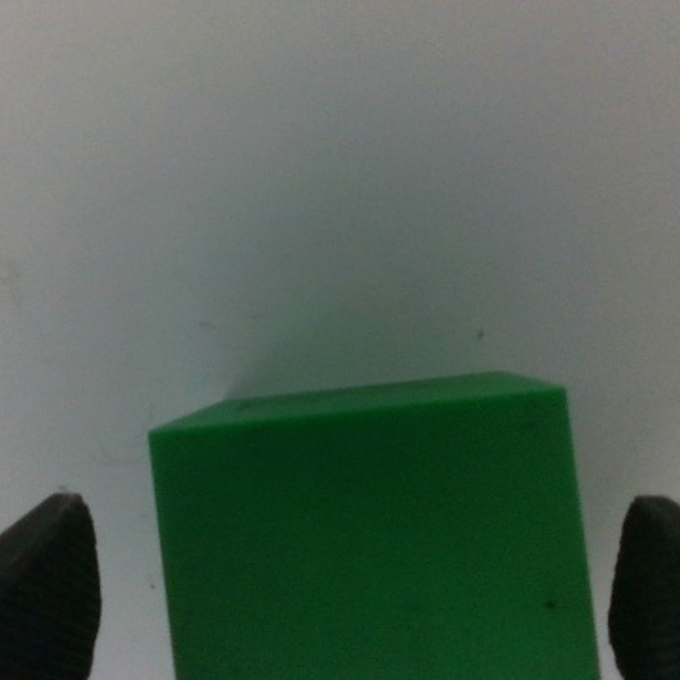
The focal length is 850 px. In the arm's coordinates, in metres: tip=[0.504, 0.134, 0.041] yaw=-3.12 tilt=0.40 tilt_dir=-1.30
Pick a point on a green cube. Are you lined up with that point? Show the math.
Green cube: pixel (371, 529)
Spot straight below the gripper: (354, 565)
Offset right in the image ≈ 0.002 m
Offset up in the image ≈ 0.008 m
Image right, in the arm's axes = (cos(yaw), sin(yaw)) = (cos(-3.12), sin(-3.12)) = (-1.000, -0.022)
Image up, in the arm's axes = (-sin(yaw), cos(yaw)) = (0.022, -1.000)
Move = offset right * image right + offset up * image up = 0.002 * (-1.000, -0.022) + 0.008 * (0.022, -1.000) = (-0.002, -0.008) m
New position = tip + move = (0.504, 0.134) + (-0.002, -0.008) = (0.502, 0.126) m
Distance to move = sqrt((-0.002)^2 + (-0.008)^2) = 0.008 m
Lined up (within 0.02 m)? 0.008 < 0.02, so yes
